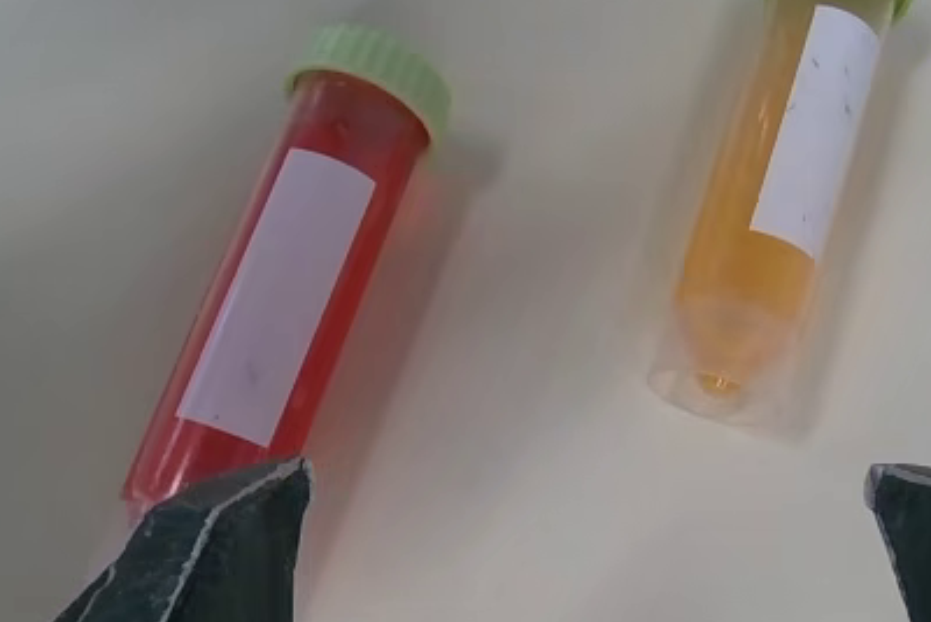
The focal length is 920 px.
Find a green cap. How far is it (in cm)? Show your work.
Pixel: (373, 57)
Endpoints: (310, 51), (450, 101)
Span in pixels = sqrt((450 - 310)^2 + (101 - 51)^2) = 149 px
Actual span: about 3.0 cm
Depth = focal length * actual span / span in pixels = 920 * 3.0 / 149 = 18.5 cm
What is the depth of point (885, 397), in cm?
20.2
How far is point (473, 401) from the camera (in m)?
0.194
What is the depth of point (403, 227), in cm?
20.3
